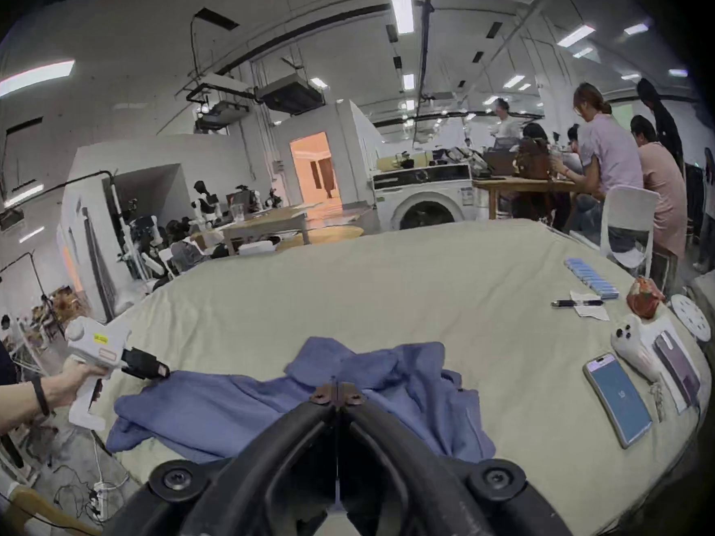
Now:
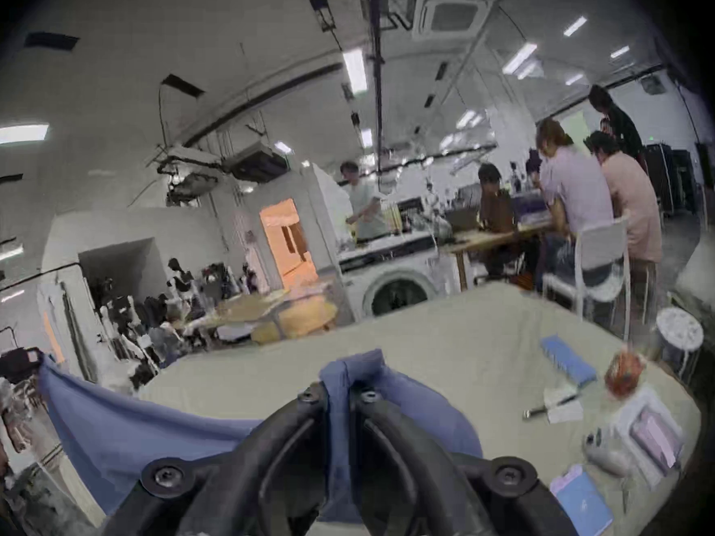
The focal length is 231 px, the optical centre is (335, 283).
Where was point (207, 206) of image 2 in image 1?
[236, 135]
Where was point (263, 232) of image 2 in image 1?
[291, 162]
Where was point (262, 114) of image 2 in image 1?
[299, 48]
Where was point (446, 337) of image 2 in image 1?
[474, 245]
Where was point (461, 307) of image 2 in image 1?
[489, 229]
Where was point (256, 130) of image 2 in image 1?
[292, 63]
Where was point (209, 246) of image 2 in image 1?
[235, 173]
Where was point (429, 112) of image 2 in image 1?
[476, 68]
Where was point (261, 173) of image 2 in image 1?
[295, 104]
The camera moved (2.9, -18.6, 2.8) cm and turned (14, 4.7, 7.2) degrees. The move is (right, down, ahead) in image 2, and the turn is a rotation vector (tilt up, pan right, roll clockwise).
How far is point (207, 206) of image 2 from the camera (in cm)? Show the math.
In image 1: (236, 135)
Lens distortion: too large to triangulate
Estimated depth ≈ 569.1 cm
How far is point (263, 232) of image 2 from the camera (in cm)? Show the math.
In image 1: (291, 162)
Lens distortion: too large to triangulate
Estimated depth ≈ 634.1 cm
